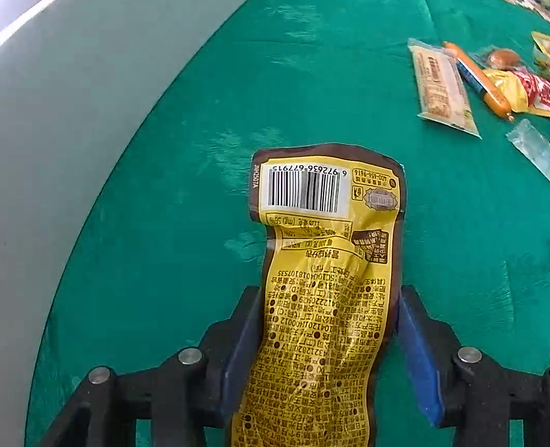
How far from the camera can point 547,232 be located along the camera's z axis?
0.145 metres

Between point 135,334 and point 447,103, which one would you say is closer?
point 135,334

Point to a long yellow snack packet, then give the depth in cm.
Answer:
(319, 313), 9.9 cm

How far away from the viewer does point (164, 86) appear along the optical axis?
19.3 centimetres

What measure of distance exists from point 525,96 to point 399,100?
0.123 meters

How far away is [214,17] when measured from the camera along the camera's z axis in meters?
0.223

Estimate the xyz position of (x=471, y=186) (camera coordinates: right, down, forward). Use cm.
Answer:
(11.4, -2.1, 16.1)

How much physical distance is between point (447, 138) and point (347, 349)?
154 millimetres

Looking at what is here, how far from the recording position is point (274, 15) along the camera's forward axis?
0.259 metres

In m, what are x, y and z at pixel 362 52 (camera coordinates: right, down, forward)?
(0.066, -0.138, 0.227)

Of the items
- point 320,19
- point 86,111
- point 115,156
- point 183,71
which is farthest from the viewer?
point 320,19

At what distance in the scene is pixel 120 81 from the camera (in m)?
0.144

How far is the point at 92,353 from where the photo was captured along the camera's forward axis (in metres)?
0.118

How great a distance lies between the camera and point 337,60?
0.219 metres

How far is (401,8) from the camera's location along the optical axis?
0.941 feet

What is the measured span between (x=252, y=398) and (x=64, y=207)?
12.0 centimetres

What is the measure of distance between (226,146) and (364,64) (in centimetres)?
13.0

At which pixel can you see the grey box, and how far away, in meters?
(79,146), 0.133 meters

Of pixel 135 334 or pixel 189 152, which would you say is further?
pixel 189 152
